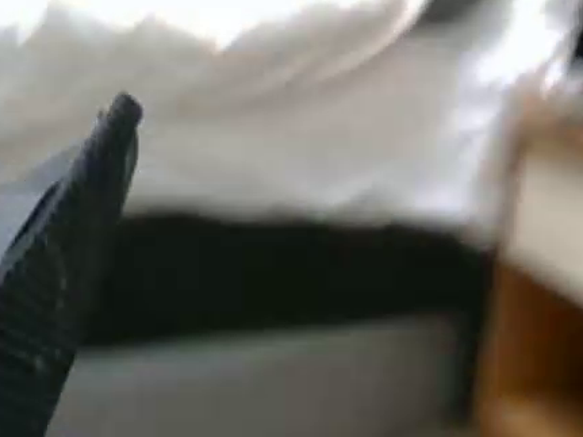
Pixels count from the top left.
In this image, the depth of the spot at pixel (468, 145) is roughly 93.9 centimetres.
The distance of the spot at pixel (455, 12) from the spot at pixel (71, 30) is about 59.6 centimetres.
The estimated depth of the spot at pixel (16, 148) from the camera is 63.8 centimetres.
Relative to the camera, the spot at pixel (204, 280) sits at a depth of 80.7 centimetres.
